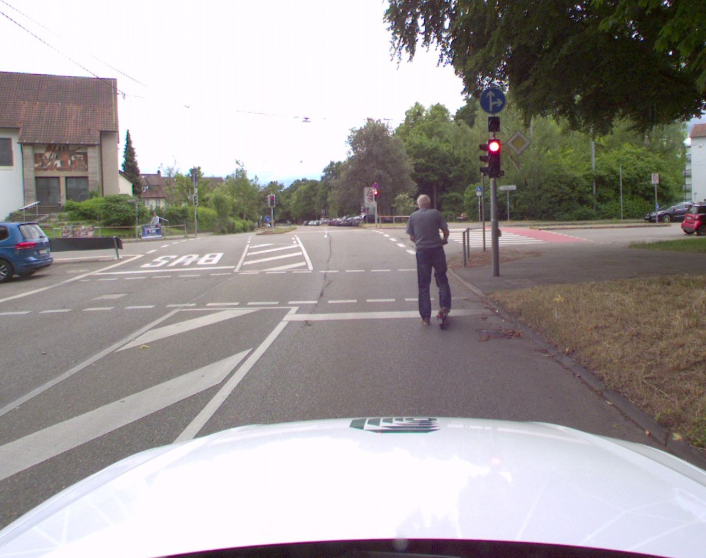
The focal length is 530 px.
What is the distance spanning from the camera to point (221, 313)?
8.65m

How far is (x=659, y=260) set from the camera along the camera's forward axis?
1287cm

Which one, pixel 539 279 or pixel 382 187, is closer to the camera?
pixel 539 279

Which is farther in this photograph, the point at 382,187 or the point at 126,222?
the point at 382,187

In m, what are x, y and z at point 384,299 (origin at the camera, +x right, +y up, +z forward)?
(0.59, -0.34, 9.67)

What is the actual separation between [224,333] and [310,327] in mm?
1148

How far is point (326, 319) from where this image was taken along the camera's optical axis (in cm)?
802

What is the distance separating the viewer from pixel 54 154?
1694 inches

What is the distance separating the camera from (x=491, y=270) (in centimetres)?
1318

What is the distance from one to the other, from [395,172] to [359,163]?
388 cm

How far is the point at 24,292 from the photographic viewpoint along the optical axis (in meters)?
12.8

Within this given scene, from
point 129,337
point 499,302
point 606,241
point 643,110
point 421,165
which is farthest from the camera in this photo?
point 421,165

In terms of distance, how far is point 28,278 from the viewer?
15724mm

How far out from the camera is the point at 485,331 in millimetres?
6988

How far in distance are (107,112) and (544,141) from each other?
37350mm

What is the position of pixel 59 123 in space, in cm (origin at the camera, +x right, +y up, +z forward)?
(-2383, 1255, 4393)

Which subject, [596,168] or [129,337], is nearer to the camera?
[129,337]

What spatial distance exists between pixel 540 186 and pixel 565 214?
321cm

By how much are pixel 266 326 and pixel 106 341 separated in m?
1.95

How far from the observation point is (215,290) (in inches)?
444

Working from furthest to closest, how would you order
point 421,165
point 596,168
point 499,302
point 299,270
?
point 421,165, point 596,168, point 299,270, point 499,302

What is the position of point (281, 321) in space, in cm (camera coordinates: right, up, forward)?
(-101, -58, 787)

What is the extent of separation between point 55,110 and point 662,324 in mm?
50725
